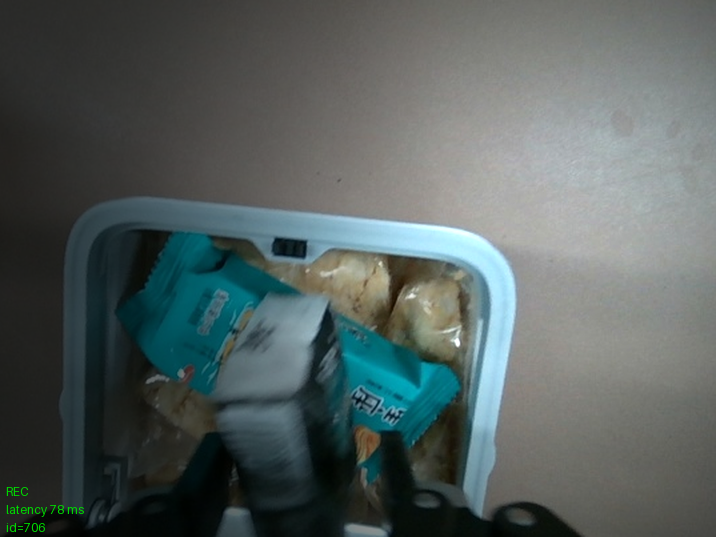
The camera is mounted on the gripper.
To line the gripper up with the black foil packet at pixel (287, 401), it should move one millimetre to the left and thirty-two millimetres up.
